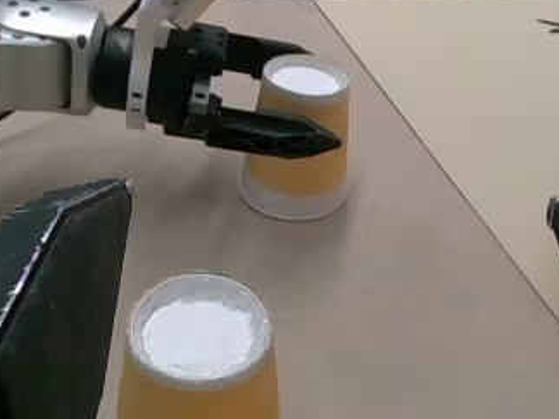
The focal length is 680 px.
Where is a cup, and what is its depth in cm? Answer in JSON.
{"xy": [199, 378], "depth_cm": 21.6}
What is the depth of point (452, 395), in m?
0.330
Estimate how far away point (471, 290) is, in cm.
39.3
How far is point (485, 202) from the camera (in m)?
0.466
